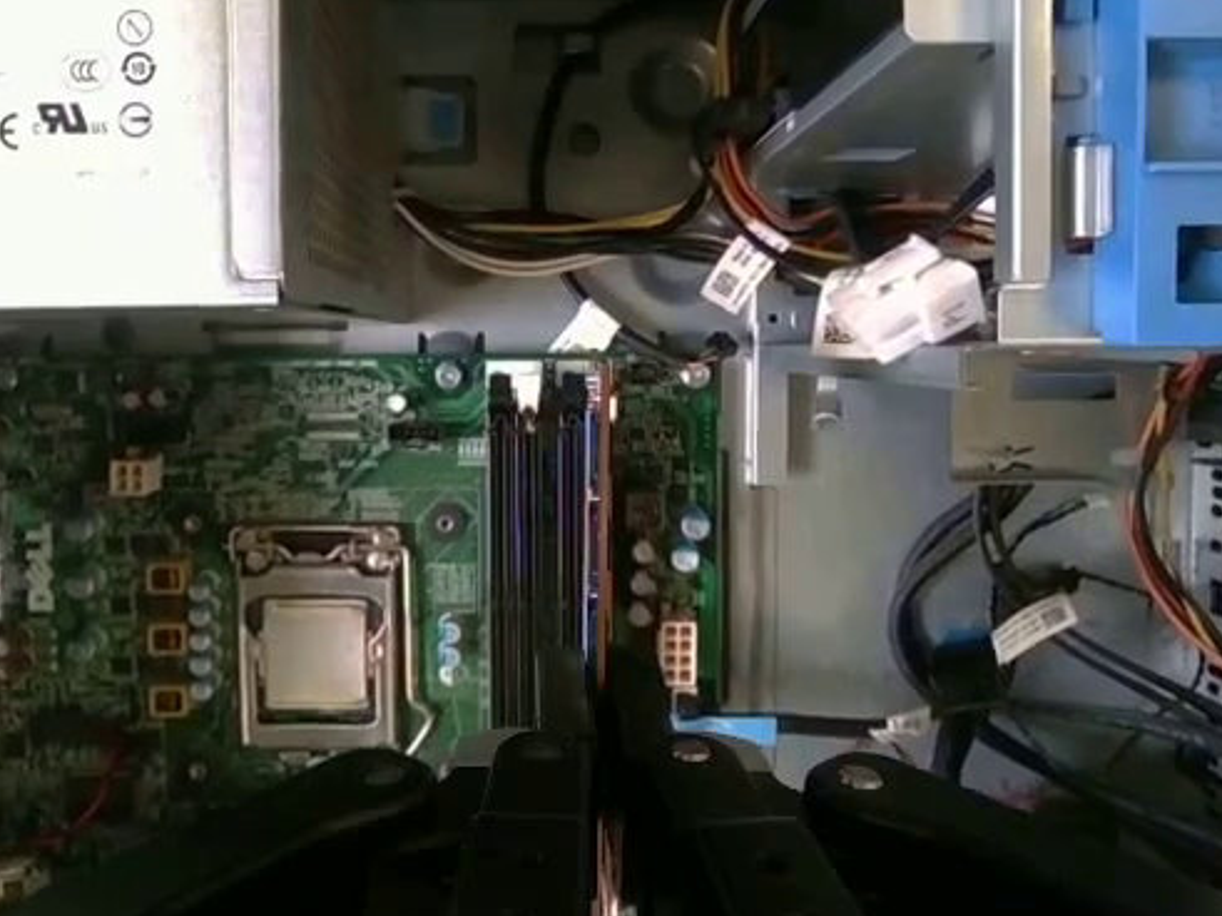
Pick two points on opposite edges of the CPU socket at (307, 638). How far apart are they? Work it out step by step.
Actual span ≈ 4.7 cm
Edges: (240, 638), (399, 638)
Span in pixels = 399 - 240 = 159 px
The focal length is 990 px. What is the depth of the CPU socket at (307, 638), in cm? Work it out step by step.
Distance = focal length · actual span / span in pixels = 990 · 4.7 / 159 = 29.3 cm
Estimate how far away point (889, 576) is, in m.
0.307
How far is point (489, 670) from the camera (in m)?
0.293
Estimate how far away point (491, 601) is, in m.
0.286
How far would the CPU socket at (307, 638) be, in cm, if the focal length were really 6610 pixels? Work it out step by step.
Distance = focal length · actual span / span in pixels = 6610 · 4.7 / 159 = 195.4 cm
